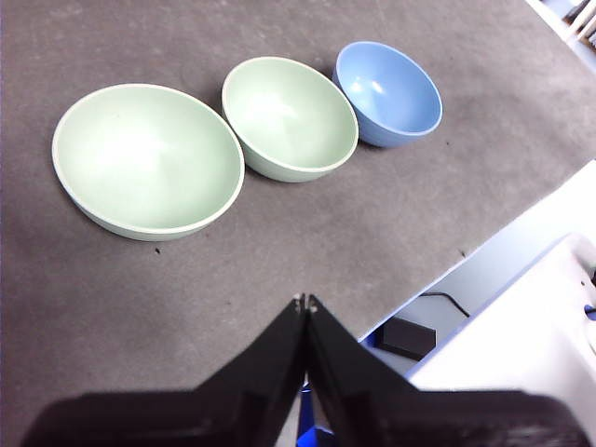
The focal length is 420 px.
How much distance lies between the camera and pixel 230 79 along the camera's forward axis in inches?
15.74

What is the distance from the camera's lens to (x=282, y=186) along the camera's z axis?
42.4 centimetres

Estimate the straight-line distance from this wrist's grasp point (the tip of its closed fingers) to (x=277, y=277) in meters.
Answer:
0.24

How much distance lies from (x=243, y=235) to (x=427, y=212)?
0.22 m

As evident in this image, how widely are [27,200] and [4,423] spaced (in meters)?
0.16

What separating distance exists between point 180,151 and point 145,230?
10.2cm

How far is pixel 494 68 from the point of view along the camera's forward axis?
705 mm

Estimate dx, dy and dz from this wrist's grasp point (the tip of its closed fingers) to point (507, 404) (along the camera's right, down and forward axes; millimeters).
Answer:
(26, -3, -77)

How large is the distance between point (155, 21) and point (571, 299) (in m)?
0.56

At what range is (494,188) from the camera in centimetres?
55.2

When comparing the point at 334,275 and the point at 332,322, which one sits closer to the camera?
the point at 332,322

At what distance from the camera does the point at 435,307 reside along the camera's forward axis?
55.02 inches

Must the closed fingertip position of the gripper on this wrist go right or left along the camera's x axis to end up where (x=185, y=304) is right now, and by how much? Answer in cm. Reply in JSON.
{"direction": "left", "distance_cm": 9.3}

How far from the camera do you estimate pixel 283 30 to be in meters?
0.54

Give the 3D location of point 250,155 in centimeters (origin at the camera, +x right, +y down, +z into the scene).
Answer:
(-4.9, -6.3, 38.3)

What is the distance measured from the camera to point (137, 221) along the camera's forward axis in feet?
1.14

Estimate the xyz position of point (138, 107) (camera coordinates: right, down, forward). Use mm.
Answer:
(-144, -101, 367)

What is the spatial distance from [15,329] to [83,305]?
0.04 meters

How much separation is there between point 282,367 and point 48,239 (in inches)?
11.61

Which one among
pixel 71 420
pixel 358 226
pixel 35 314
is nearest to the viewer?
pixel 71 420

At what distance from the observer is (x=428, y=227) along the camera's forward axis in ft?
1.55

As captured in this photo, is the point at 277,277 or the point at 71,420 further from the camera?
the point at 277,277

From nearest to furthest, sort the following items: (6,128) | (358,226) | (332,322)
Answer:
(332,322) < (6,128) < (358,226)

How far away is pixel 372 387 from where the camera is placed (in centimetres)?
8.0

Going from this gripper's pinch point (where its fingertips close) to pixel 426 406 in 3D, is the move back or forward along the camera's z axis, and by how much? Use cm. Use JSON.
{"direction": "back", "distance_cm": 7.8}

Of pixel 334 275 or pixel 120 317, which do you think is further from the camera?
pixel 334 275

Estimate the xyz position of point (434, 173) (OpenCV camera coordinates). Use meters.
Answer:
(0.160, -0.062, 0.522)
